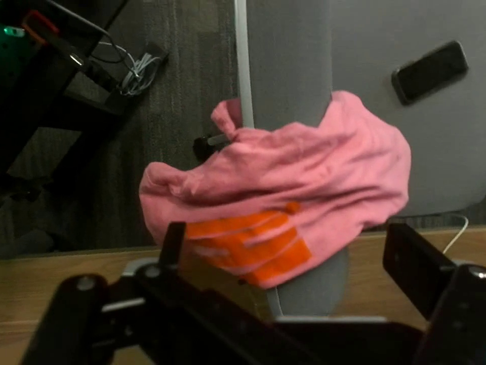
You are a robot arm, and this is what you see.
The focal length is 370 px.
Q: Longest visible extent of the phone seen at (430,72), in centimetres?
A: 16.0cm
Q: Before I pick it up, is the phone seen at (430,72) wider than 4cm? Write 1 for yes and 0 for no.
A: 1
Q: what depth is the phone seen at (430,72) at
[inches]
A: 30.4in
